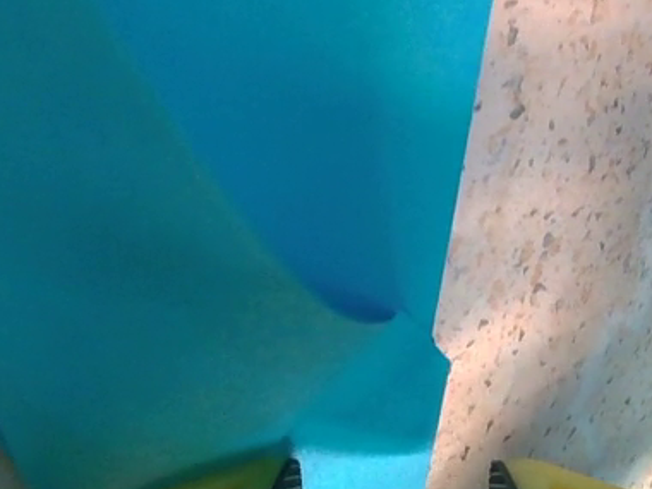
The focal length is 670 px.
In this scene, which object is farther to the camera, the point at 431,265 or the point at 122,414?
the point at 431,265

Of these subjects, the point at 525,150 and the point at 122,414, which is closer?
the point at 122,414

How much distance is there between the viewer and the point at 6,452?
68 millimetres

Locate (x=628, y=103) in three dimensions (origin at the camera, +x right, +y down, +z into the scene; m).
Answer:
(0.055, -0.026, 0.117)

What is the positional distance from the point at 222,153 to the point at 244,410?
33mm

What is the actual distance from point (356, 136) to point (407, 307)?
2.9 cm

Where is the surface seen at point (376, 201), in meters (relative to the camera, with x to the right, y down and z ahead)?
(0.006, -0.005, 0.083)

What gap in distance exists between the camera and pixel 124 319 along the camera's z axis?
6.9 cm

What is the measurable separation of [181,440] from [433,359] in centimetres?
4.1

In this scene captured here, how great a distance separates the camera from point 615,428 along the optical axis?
0.549 ft

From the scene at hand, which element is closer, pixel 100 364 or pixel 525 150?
pixel 100 364

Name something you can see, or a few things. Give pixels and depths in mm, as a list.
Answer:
- paper [211, 141]: 68 mm

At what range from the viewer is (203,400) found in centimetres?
7.9

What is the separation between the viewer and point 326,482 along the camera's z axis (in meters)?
0.097

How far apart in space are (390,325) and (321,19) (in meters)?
0.043

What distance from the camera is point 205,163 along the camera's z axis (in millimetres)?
68

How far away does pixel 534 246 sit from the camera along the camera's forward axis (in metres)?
0.114

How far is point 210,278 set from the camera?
0.073 m
